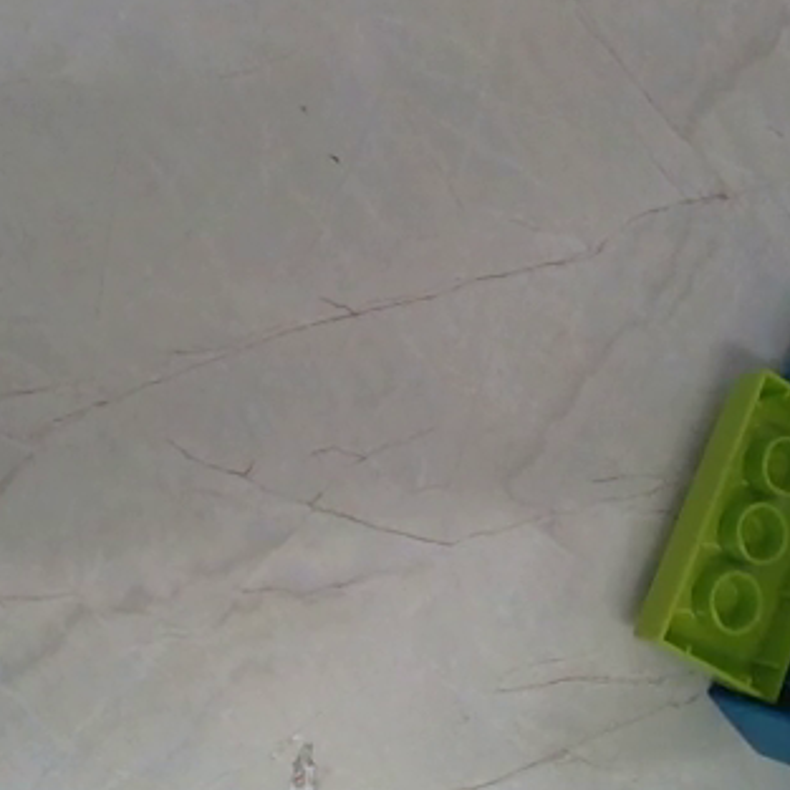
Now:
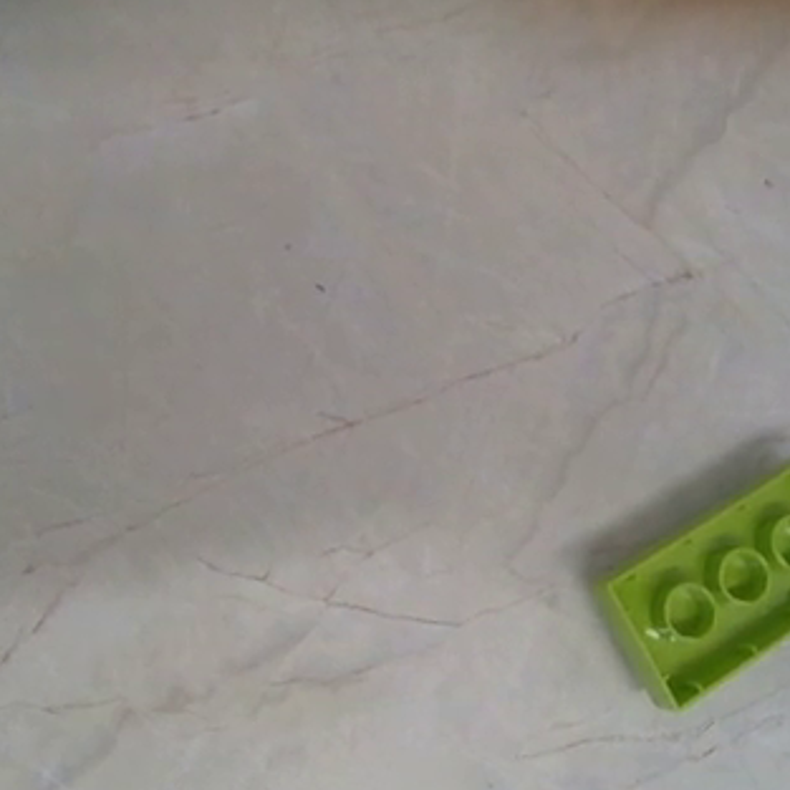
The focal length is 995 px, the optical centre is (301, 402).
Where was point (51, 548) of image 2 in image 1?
[8, 418]
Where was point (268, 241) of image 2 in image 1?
[282, 98]
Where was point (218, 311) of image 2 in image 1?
[219, 171]
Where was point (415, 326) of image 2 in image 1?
[433, 215]
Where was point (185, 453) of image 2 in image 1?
[169, 325]
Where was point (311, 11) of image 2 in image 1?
out of view
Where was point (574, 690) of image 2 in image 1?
[562, 624]
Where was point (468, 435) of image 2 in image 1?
[478, 340]
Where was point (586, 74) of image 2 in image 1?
out of view
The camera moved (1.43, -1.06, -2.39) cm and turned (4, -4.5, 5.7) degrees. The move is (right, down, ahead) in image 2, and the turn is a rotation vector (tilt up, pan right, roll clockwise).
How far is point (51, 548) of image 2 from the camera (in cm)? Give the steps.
Match in image 1: (8, 418)
Lens distortion: small
With the camera's turn undone = (8, 418) rotated by (-4, 4.5, -5.7) degrees = (96, 511)
Disparity in x = 96 − 51 = 45 px
Pixels from centre = 96 − 301 = -205 px
Depth = (focal length × move right − pixels from centre × move ahead) ÷ disparity = (995 × 1.43 − (-205) × (-2.39)) ÷ 45 = (1422.85 − 489.95) ÷ 45 = 932.9 ÷ 45 = 20.7 cm
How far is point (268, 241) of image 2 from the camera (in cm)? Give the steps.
Match in image 1: (282, 98)
Lens distortion: small
With the camera's turn undone = (282, 98) rotated by (-4, 4.5, -5.7) degrees = (334, 172)
Disparity in y = 172 − 241 = -69 px
Pixels from centre = 172 − 402 = -230 px
Depth = (focal length × move down − pixels from centre × move ahead) ÷ disparity = (995 × (-1.06) − (-230) × (-2.39)) ÷ (-69) = (-1054.7 − 549.7) ÷ (-69) = -1604.4 ÷ (-69) = 23.3 cm
